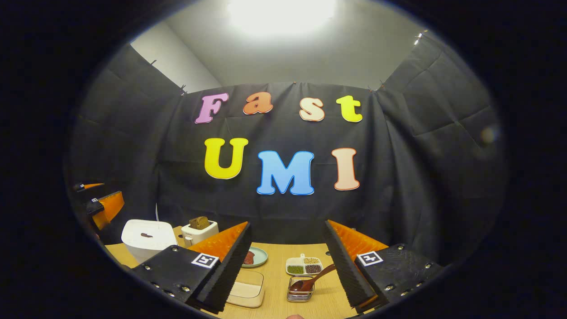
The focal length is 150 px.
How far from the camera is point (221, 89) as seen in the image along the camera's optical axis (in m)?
1.075

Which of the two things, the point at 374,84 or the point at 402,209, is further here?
the point at 374,84

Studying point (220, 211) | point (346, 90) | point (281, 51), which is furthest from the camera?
point (281, 51)

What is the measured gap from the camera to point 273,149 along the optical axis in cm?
92.4

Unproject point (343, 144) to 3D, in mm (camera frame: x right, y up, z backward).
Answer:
(403, 118, -915)

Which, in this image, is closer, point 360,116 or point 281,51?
point 360,116

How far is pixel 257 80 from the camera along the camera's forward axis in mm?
2585

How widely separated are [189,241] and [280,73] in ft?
9.670

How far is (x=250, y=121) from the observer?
982 mm

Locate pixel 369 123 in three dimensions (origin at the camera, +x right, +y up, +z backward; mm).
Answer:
(651, 313, -945)

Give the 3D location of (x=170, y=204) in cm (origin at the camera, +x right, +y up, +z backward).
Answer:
(-87.5, -38.5, -81.9)

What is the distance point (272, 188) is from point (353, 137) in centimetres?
66.6

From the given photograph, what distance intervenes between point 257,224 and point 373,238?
0.747 metres

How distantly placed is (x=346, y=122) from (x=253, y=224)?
1.005 m

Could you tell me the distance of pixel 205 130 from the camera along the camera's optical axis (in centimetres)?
96.4

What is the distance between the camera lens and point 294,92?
1.056 m

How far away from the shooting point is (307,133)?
946mm

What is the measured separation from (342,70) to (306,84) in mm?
1550

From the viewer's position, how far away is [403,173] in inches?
25.02

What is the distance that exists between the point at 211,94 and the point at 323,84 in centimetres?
99.0

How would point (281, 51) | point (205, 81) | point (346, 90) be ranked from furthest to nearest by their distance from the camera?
point (205, 81) → point (281, 51) → point (346, 90)

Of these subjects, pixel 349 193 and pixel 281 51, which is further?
pixel 281 51

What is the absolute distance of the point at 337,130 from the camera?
3.096 feet
